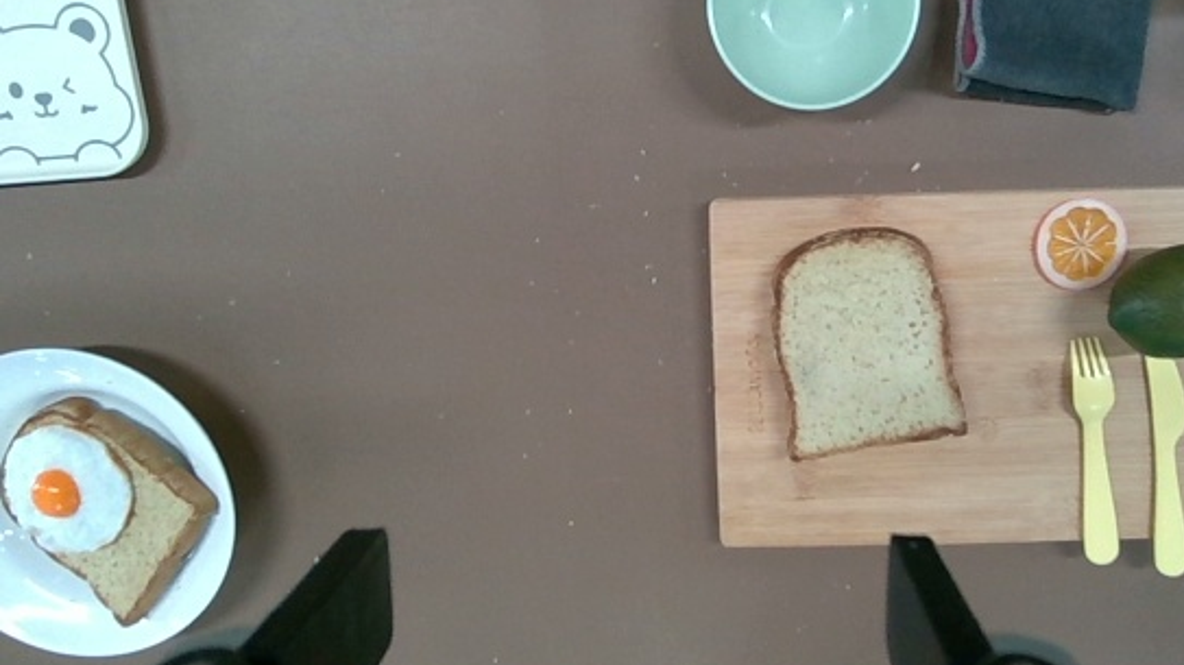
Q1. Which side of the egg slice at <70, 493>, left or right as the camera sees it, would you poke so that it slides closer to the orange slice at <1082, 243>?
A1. Left.

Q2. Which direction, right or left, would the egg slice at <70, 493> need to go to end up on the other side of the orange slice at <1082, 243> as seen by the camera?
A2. Right.

